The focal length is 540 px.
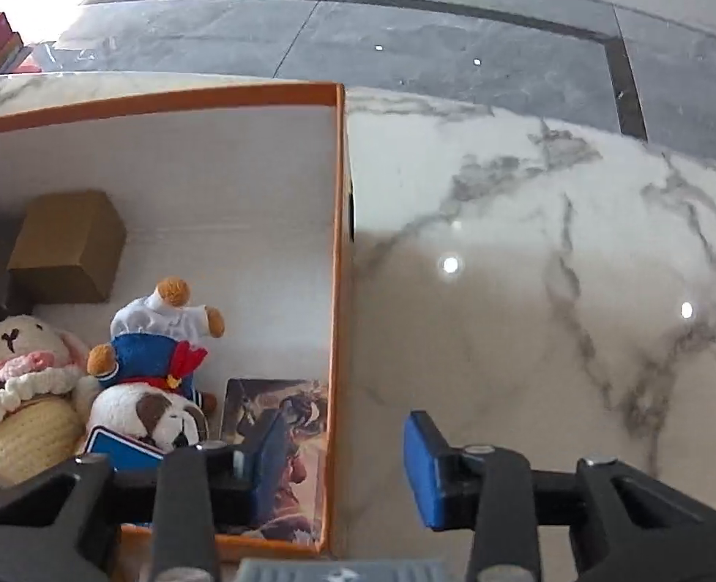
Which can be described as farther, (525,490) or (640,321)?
(640,321)

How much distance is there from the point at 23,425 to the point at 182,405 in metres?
0.08

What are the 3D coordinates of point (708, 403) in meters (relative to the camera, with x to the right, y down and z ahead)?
(0.214, 0.068, 0.282)

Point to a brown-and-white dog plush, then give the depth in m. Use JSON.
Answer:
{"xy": [151, 419], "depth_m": 0.226}

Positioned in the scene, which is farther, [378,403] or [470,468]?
[378,403]

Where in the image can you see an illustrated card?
(307,452)

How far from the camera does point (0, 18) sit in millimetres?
777

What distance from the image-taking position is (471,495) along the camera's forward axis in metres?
0.09

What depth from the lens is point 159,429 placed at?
22.5 centimetres

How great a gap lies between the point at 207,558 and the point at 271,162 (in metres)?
0.26

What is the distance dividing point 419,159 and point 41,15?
1.65 metres

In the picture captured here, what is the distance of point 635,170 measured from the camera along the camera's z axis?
382mm

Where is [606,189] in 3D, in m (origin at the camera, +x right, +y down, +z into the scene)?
(0.183, -0.074, 0.371)

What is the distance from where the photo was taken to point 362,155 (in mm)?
391

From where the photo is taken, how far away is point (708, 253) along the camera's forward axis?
13.39 inches

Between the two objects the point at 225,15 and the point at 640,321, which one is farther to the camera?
the point at 225,15

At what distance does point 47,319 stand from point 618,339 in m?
0.36

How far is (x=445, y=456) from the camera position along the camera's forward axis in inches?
3.95

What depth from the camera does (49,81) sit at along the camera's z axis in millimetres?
469
